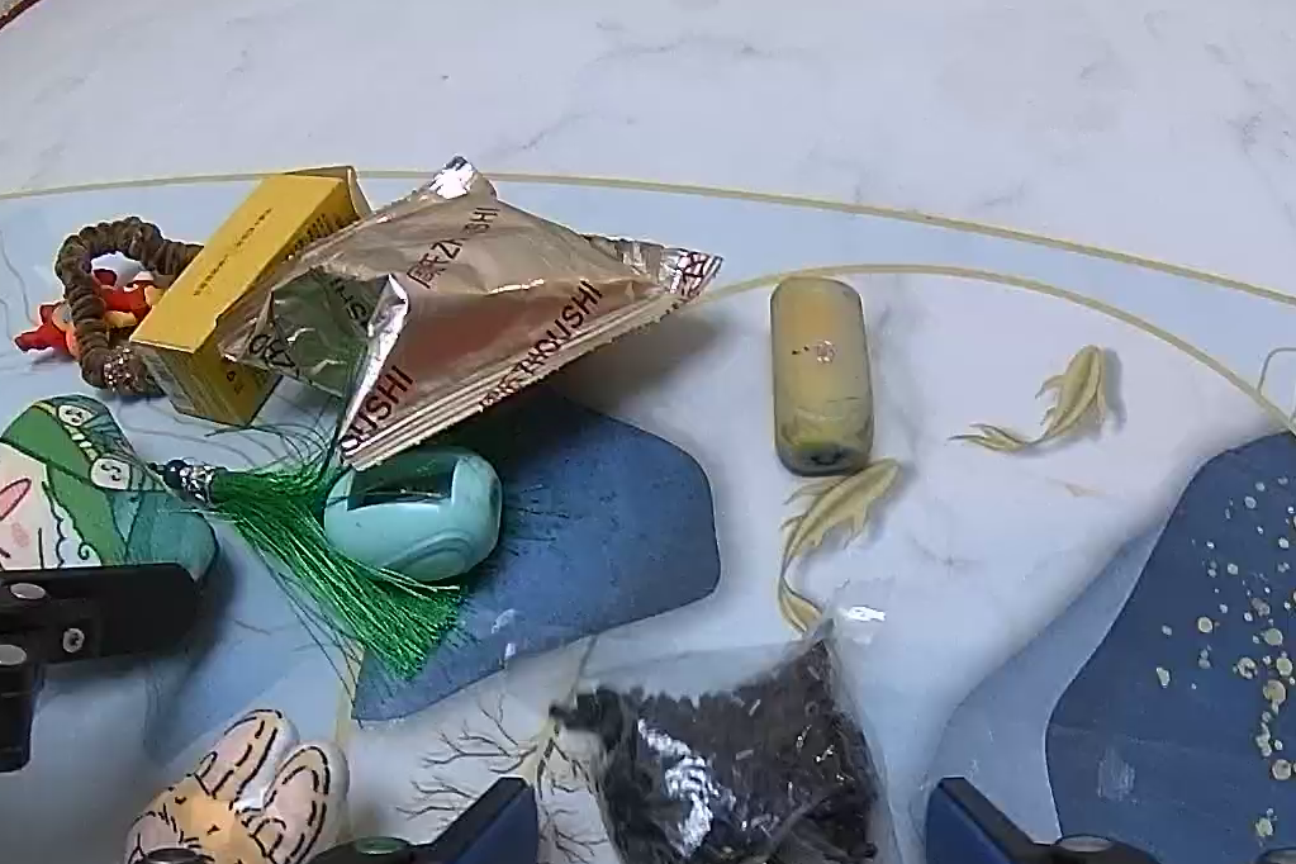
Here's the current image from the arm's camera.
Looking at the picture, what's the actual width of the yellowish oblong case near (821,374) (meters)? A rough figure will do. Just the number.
0.02
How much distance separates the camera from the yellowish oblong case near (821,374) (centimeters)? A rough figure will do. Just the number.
21
